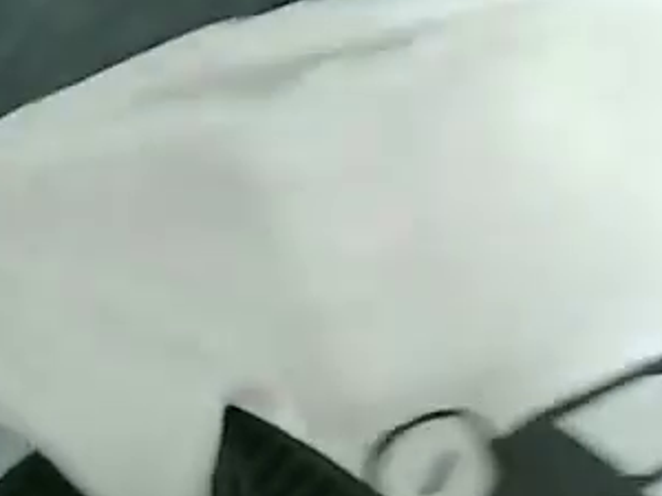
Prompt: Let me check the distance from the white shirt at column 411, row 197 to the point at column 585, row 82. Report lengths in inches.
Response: Roughly 1.3 inches

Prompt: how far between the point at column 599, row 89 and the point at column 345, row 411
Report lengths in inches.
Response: Roughly 2.8 inches

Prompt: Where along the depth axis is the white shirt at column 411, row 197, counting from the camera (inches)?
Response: Roughly 6.8 inches

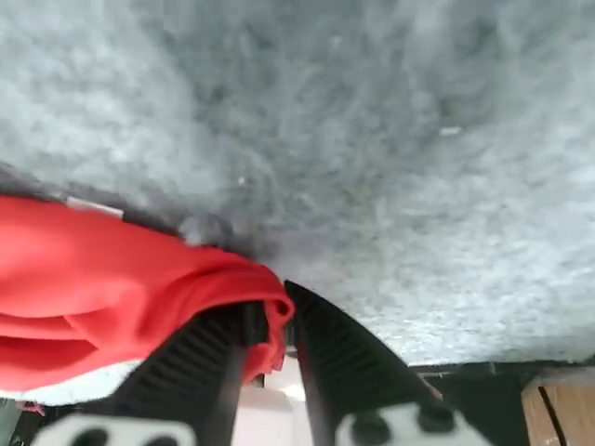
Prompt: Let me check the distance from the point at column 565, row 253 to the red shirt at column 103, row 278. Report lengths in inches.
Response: Roughly 4.9 inches

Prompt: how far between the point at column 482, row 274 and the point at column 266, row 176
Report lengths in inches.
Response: Roughly 3.0 inches

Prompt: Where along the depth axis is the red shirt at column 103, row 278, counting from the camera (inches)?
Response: Roughly 4.3 inches

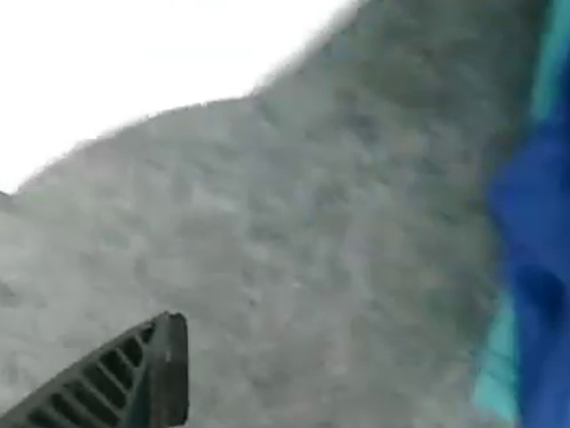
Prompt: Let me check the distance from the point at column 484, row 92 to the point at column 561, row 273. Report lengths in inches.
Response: Roughly 2.2 inches

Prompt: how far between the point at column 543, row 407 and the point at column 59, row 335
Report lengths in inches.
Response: Roughly 4.9 inches

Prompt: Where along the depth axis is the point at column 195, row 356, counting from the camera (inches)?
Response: Roughly 8.1 inches

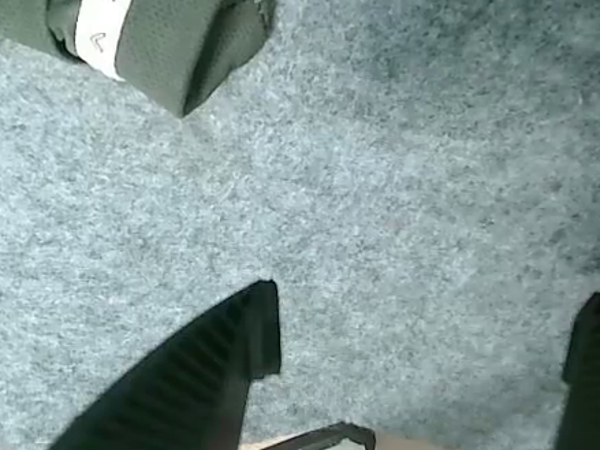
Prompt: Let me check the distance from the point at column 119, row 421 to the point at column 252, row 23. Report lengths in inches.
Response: Roughly 4.1 inches

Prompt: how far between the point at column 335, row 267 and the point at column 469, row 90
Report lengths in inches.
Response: Roughly 2.8 inches

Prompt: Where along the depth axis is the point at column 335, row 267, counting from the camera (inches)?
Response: Roughly 8.1 inches

